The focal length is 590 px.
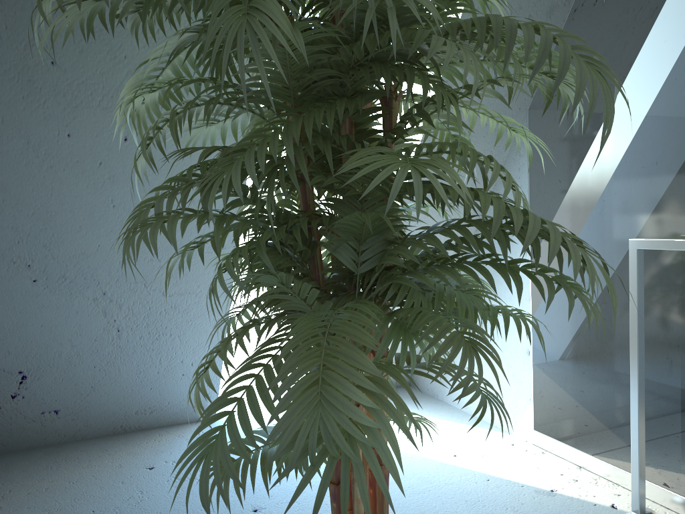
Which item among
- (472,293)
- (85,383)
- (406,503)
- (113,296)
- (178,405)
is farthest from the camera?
(178,405)

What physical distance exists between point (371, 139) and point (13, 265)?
1.48 metres

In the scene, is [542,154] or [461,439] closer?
[542,154]

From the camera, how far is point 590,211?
2100mm

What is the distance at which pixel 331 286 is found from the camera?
43.5 inches

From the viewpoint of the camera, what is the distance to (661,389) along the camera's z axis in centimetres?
188

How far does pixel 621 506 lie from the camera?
1909 mm

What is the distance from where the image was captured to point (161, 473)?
2302 millimetres

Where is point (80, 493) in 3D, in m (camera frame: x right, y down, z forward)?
(-0.95, 0.86, 2.15)

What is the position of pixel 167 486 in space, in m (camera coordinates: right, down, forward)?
(-0.64, 0.84, 2.19)

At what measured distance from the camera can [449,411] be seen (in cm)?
290

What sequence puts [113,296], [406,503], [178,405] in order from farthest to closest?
[178,405]
[113,296]
[406,503]

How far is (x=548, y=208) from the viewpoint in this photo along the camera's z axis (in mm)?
2289

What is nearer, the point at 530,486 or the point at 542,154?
the point at 530,486

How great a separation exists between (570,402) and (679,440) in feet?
1.48

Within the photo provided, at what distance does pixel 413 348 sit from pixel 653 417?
4.45 ft

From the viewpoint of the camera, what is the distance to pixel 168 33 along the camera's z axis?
171 centimetres

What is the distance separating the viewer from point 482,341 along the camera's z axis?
83cm

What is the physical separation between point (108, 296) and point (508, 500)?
1.60 metres

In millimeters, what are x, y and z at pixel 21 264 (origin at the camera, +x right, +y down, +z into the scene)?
(-1091, 26, 2017)

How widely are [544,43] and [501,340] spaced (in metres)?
1.99

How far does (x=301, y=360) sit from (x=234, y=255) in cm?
30

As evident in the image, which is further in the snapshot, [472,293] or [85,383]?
[85,383]
